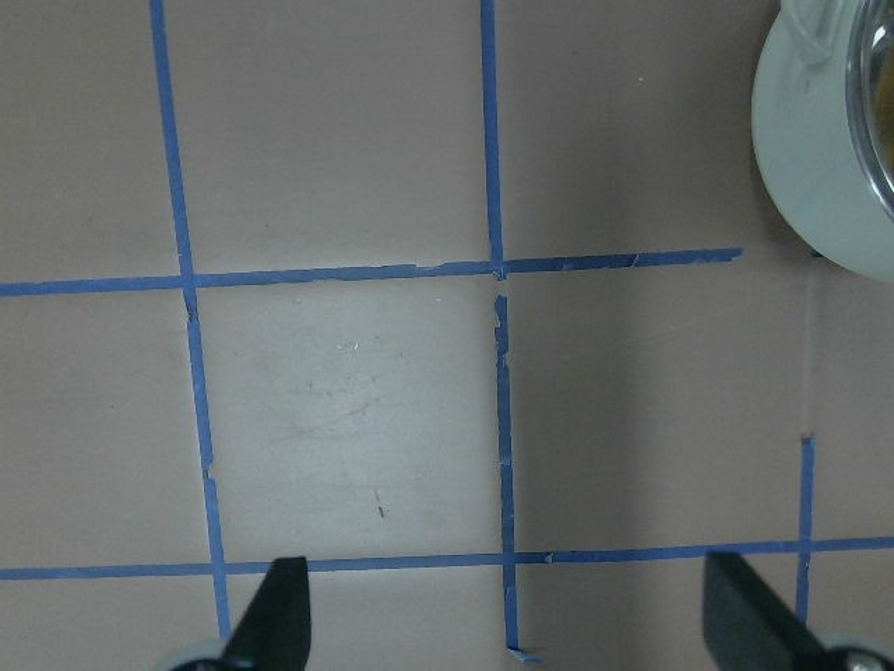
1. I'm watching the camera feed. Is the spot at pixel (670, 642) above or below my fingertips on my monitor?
Below.
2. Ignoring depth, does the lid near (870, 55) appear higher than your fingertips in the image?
Yes.
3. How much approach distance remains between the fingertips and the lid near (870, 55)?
0.206 metres.
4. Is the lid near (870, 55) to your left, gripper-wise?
No.
